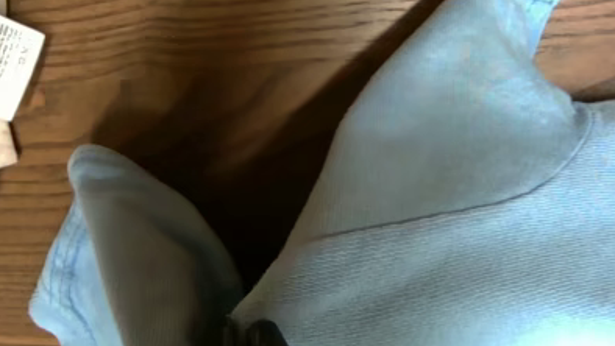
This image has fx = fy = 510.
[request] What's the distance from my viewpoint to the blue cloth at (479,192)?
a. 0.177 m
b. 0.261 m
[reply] a.
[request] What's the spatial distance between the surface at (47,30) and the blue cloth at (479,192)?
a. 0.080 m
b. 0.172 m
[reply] b.
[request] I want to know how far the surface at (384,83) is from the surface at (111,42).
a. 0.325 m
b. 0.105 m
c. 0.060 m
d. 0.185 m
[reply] b.
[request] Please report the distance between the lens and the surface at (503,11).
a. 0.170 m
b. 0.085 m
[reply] a.
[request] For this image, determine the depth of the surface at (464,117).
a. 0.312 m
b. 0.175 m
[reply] b.
